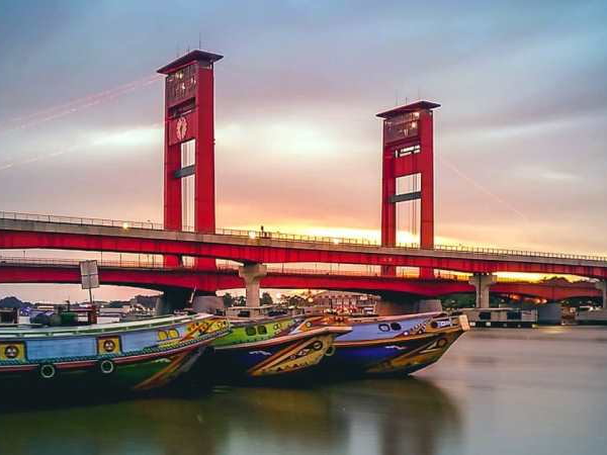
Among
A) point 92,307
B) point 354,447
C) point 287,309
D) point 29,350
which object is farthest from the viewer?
point 287,309

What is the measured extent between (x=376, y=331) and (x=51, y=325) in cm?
1462

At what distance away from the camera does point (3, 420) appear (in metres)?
30.4

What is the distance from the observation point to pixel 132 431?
94.9 ft

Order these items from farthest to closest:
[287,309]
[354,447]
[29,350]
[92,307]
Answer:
1. [287,309]
2. [92,307]
3. [29,350]
4. [354,447]

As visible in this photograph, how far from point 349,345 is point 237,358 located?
555 cm

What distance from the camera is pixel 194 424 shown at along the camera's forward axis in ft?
99.9

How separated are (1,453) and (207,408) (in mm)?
9197

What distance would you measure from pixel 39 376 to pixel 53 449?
623 centimetres

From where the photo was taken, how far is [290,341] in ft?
127

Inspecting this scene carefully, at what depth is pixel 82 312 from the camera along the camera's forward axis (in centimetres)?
3847

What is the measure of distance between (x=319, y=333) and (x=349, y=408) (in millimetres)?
5475

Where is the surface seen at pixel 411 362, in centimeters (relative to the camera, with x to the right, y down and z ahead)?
(517, 648, 4347)

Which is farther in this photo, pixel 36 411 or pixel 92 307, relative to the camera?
pixel 92 307

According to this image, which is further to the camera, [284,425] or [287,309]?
[287,309]

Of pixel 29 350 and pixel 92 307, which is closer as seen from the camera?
pixel 29 350

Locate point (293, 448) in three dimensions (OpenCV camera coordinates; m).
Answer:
(-0.29, 6.59, 27.03)

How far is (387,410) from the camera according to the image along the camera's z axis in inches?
1328

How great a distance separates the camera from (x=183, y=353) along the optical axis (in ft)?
115

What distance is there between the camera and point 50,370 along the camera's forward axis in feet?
106

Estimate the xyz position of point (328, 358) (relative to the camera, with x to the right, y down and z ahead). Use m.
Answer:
(1.13, 5.99, 41.41)

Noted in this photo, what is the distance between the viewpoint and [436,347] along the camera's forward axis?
43.6 meters

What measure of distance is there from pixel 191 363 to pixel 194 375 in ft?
14.1
